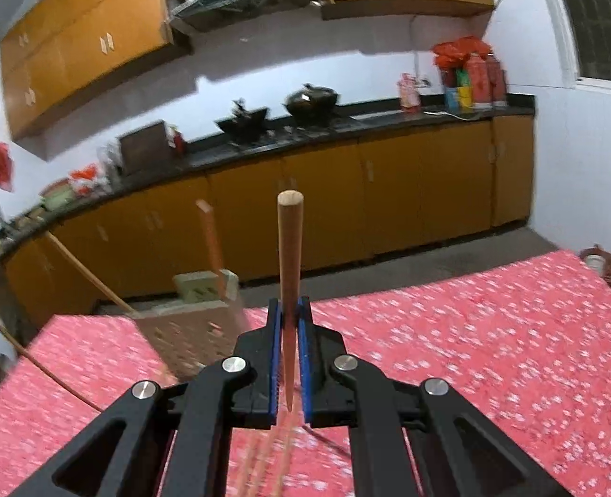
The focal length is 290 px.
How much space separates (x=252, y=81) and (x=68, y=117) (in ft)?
5.107

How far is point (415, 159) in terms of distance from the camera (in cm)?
133.5

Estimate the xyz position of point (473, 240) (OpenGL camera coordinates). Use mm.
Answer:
(1040, 38, -1595)

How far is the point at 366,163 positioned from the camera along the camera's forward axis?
4.390 ft

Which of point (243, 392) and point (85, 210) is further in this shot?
point (85, 210)

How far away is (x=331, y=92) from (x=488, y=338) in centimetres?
141.4

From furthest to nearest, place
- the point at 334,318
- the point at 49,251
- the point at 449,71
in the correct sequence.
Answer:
the point at 449,71
the point at 49,251
the point at 334,318

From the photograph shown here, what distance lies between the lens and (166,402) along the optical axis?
0.219 feet

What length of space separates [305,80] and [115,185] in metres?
1.377

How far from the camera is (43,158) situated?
5.525 ft

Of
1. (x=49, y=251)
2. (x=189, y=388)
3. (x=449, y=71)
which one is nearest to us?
(x=189, y=388)

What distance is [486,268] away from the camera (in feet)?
4.415

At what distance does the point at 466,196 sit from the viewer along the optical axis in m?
1.430

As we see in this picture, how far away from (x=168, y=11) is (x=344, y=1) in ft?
3.232

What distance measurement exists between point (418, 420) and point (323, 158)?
134.3 cm

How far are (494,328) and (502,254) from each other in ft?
4.540

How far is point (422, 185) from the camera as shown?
4.591ft

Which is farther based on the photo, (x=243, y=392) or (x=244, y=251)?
(x=244, y=251)

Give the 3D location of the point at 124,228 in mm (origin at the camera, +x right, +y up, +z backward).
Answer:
(-1031, 106, -1440)

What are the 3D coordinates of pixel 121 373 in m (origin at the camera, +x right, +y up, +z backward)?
(-0.295, -0.209, -0.376)

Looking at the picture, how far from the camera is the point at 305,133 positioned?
1370 mm

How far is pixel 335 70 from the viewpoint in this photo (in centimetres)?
159.4

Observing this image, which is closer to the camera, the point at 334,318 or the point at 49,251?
the point at 334,318
